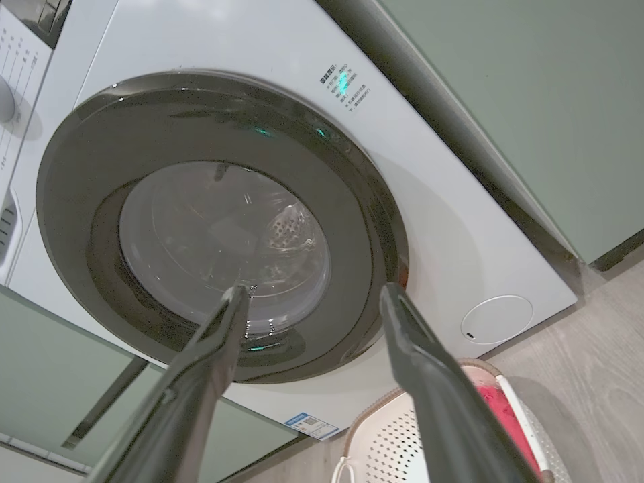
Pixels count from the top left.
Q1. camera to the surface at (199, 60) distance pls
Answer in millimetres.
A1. 326 millimetres

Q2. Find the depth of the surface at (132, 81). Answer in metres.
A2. 0.305 metres

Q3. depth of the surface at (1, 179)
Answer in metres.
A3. 0.393 metres

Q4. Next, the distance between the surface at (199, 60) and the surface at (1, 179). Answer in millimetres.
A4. 313 millimetres

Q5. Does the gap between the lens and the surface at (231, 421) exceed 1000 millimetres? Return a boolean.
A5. False

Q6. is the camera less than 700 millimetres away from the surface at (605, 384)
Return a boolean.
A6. True

